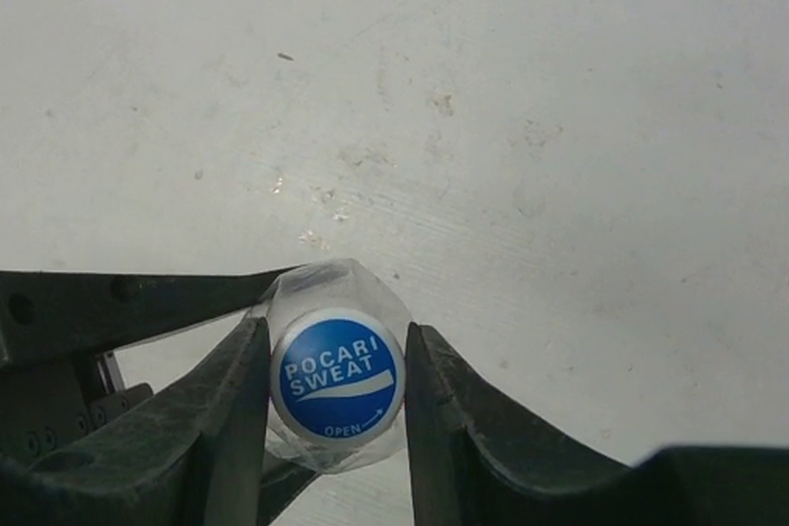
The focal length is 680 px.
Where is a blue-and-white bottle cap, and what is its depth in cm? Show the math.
Location: (336, 358)
Edge pixels: (338, 308), (338, 447)
Size in the image = 447 - 308 = 139 px
Actual size ≈ 2.9 cm
Depth = focal length × actual size / size in the image = 680 × 2.9 / 139 = 14.2 cm
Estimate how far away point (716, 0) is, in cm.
46.3
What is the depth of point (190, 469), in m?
0.072
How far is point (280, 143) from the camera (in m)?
0.501
